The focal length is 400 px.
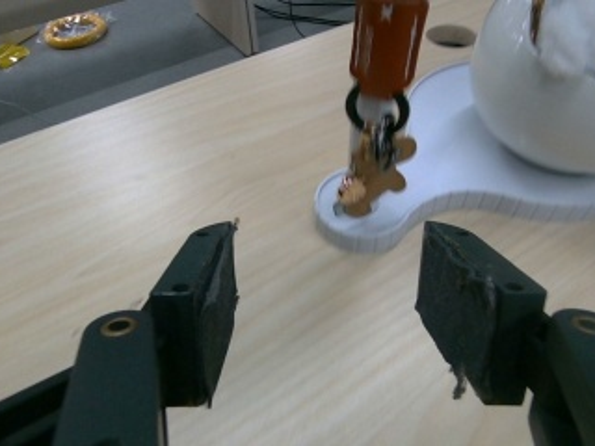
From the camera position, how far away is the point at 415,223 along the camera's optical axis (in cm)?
24.3

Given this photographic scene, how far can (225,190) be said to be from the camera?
0.274 metres

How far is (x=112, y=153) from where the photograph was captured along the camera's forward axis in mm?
306

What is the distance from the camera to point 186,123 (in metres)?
0.324

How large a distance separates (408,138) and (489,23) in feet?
0.316

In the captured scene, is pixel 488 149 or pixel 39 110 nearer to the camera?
pixel 488 149

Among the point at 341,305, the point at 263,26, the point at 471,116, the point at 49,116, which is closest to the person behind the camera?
the point at 341,305

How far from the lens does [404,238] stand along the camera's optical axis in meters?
0.239

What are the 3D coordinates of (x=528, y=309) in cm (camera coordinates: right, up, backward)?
(4.0, -1.5, -7.0)

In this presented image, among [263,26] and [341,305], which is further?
[263,26]

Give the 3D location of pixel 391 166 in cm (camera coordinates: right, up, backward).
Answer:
(4.8, 2.9, -20.6)

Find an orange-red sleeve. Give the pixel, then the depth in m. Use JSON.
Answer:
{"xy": [385, 36], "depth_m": 0.157}

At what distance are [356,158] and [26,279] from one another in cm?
20.4

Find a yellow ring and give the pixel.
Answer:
[75,28]

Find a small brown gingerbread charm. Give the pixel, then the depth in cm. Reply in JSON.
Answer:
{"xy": [374, 173], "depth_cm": 20.8}

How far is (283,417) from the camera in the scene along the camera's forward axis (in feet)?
0.595

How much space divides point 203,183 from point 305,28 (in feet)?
5.002

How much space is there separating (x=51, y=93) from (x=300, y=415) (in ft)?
5.490

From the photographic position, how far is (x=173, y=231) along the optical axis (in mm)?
253

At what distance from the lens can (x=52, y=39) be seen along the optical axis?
1.666m
